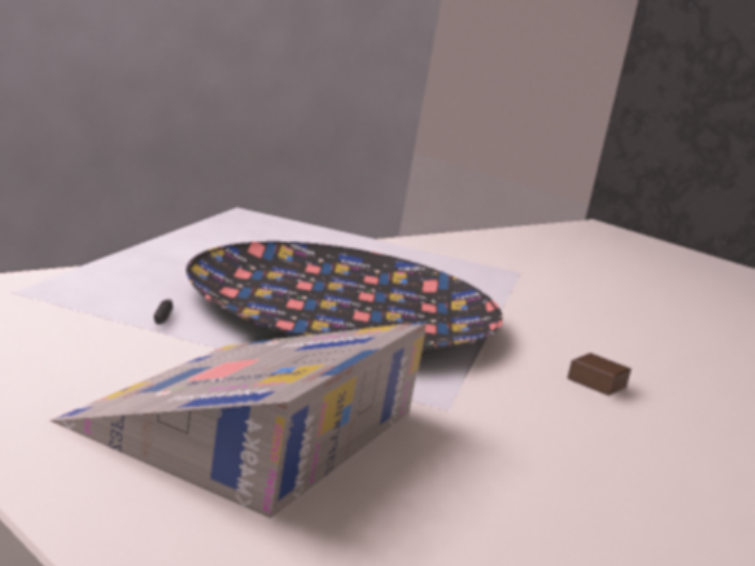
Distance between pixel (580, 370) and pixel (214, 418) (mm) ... 313 mm
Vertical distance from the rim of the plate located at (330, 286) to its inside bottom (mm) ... 13 mm
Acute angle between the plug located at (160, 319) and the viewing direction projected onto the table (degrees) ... 5°
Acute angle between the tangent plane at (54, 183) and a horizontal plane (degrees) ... 90°
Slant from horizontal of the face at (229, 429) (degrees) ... 90°
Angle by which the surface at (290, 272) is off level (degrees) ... 1°
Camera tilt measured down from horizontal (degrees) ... 16°
